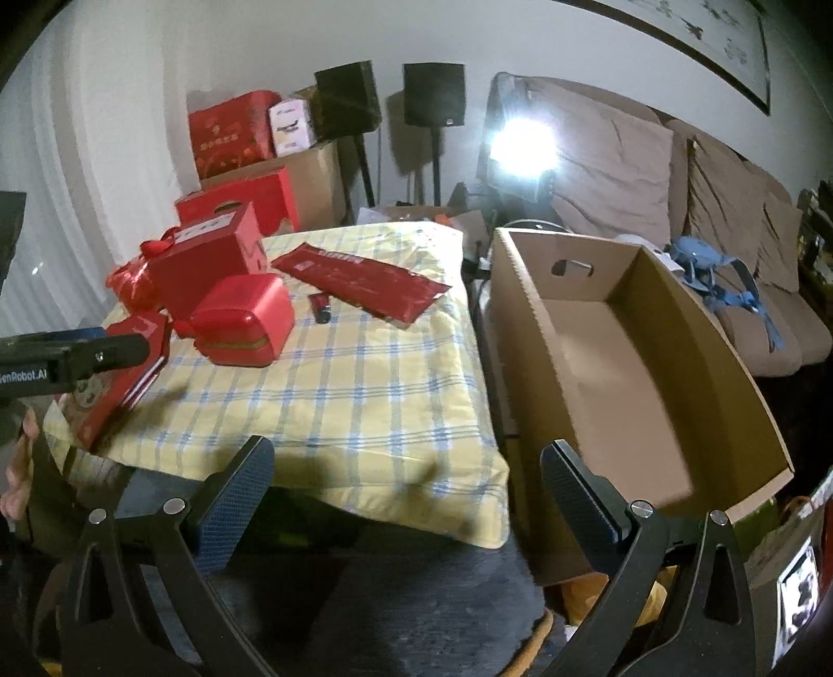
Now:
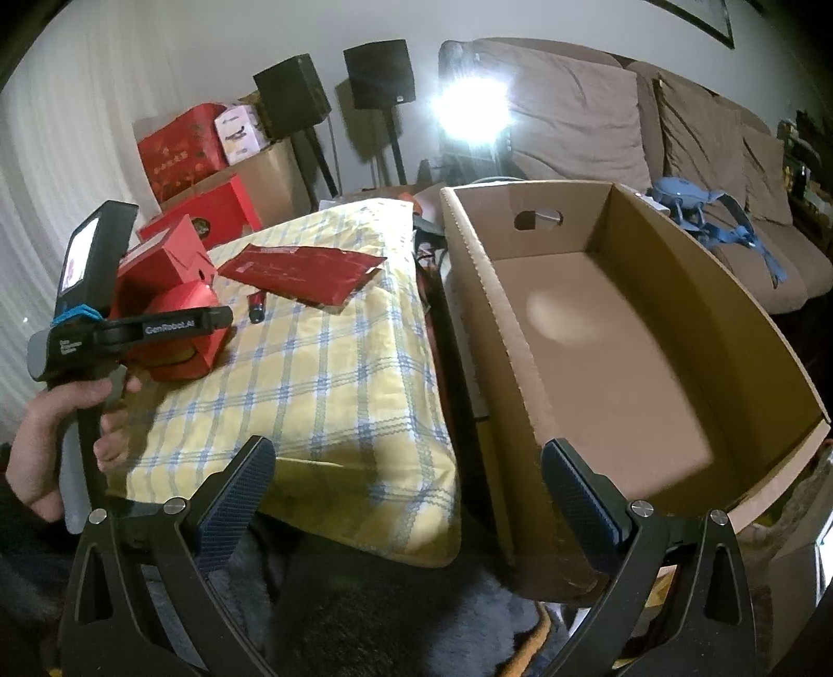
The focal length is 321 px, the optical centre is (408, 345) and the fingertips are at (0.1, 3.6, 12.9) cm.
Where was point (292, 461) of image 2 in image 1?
[376, 454]
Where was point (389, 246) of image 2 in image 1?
[448, 274]
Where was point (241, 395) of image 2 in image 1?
[313, 390]
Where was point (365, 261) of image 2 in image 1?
[433, 286]
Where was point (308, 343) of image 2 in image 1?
[379, 352]
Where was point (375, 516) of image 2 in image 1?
[444, 505]
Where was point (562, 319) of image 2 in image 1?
[584, 359]
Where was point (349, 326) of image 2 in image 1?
[417, 343]
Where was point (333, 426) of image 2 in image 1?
[410, 428]
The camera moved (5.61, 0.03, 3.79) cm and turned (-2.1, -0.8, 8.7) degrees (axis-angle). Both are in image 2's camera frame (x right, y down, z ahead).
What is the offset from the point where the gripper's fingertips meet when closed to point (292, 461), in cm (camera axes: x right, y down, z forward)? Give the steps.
Match in image 1: (376, 454)
Lens distortion: too large to triangulate
Estimated depth ≈ 16.3 cm
Right of the camera ≈ -6.5 cm
Down from the camera ≈ 6.5 cm
Offset = (right, down, depth) - fingertips = (-6.5, 6.5, 16.3) - (0.1, 3.6, 12.9) = (-6.6, 2.9, 3.4) cm
Would closing now pinch that exact spot? no
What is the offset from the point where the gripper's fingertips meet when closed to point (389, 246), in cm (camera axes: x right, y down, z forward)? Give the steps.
Match in image 1: (448, 274)
Lens distortion: small
Corrected for the turn = (448, 274) rotated by (2.1, 0.8, -8.7) degrees = (441, 256)
Shift in x = 441 - 389 = 52 px
Pixels from centre = 441 - 408 = 33 px
Depth = (focal length * move right - pixels from centre * move ahead) / shift = (321 * 5.61 - 33 * 3.79) / 52 = (1800.81 - 125.07) / 52 = 1675.74 / 52 = 32.2 cm
Right of the camera ≈ -2.0 cm
Down from the camera ≈ -10.3 cm
Offset = (right, down, depth) - fingertips = (-2.0, -10.3, 32.2) - (0.1, 3.6, 12.9) = (-2.1, -13.9, 19.3) cm
Would closing now pinch that exact spot? no
